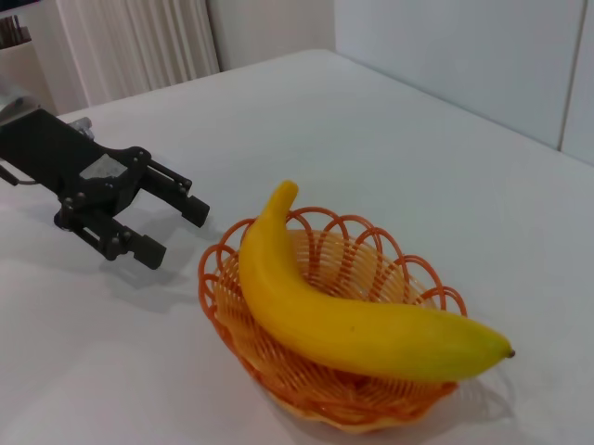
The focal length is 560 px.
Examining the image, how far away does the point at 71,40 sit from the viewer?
4.712 feet

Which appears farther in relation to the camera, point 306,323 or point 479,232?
point 479,232

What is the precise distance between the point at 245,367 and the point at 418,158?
0.995 ft

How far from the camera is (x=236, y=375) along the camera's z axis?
1.086ft

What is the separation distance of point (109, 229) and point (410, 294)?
0.661 ft

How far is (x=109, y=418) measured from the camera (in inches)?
12.43

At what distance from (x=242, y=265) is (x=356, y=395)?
0.333 feet

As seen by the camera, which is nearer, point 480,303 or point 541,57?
point 480,303

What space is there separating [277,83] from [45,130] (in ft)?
1.23

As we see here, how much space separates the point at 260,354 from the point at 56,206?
29.9 cm

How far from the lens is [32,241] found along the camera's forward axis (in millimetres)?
478

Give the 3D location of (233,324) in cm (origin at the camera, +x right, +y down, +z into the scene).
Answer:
(-4.0, 5.9, 32.8)

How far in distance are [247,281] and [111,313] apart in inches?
4.62

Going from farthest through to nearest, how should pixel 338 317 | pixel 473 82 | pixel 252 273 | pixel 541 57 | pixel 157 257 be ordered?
pixel 473 82, pixel 541 57, pixel 157 257, pixel 252 273, pixel 338 317

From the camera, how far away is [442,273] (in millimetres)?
385

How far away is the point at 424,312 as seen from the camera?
26.8 cm

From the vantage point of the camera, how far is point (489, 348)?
10.04 inches

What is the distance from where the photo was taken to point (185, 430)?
304 millimetres

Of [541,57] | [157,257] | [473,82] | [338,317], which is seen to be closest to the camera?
[338,317]

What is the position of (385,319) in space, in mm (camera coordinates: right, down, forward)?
(40, 46, 271)

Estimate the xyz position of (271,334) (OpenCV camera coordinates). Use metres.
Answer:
(-0.017, 0.062, 0.312)

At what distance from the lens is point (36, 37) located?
160.9 cm

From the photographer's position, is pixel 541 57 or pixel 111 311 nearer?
pixel 111 311
